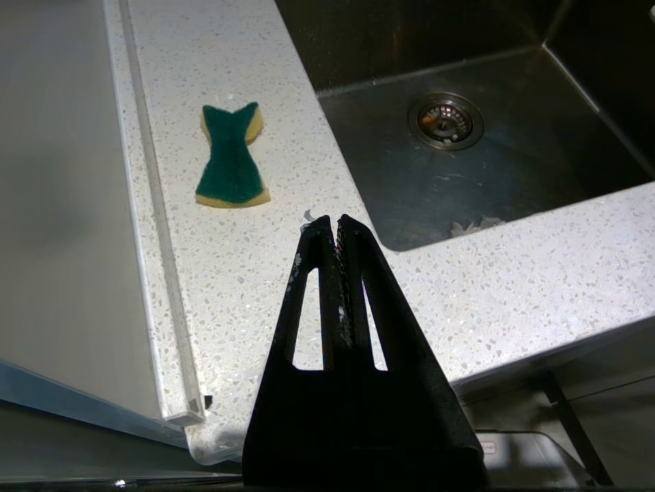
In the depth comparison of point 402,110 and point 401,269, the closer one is point 401,269.
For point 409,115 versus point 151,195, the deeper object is point 409,115.
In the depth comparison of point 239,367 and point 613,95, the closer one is point 239,367.
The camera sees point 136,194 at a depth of 28.8 centimetres.
